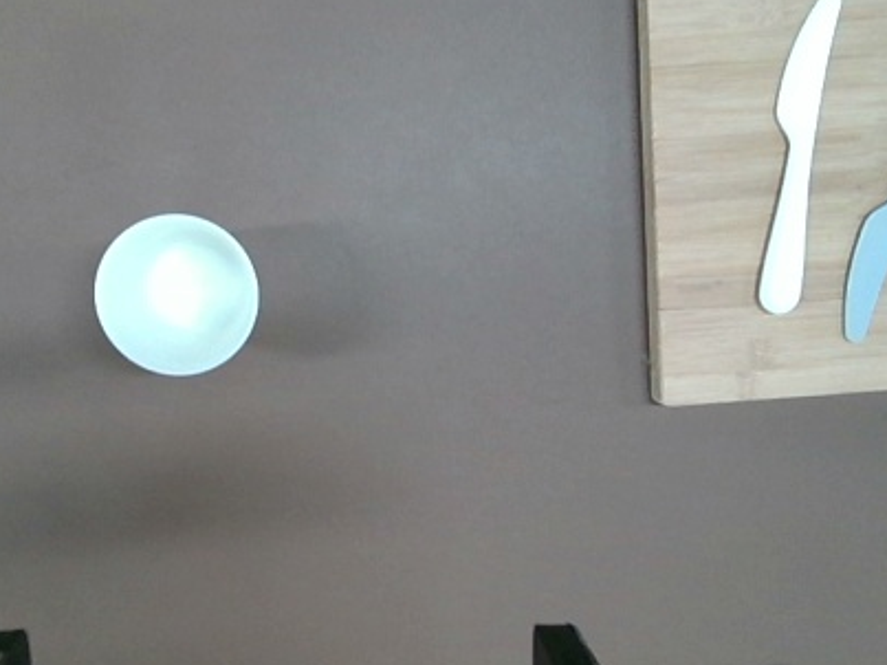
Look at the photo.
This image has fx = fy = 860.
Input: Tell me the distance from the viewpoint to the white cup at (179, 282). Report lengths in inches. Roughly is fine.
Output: 17 in.
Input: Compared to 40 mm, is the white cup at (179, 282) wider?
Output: Yes.
